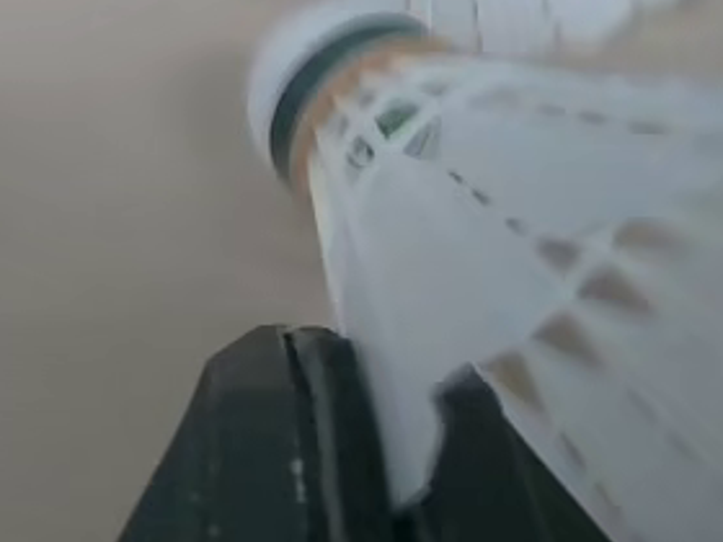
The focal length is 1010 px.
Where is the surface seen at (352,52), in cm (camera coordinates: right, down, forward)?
(-0.1, -2.7, 12.6)

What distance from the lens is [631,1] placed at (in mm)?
174

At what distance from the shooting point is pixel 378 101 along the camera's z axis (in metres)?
0.120

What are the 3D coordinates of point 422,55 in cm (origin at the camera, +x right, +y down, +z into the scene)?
(0.7, -2.6, 12.5)

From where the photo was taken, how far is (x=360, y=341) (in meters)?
0.084

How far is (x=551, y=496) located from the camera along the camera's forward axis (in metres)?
0.070

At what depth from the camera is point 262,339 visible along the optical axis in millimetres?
80

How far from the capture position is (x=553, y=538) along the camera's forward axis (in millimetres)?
67

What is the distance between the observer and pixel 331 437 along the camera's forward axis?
0.070m

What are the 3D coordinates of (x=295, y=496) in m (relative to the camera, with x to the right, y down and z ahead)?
(-0.004, 0.014, 0.064)

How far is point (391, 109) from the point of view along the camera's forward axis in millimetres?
120

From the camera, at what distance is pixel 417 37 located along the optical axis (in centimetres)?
13.1
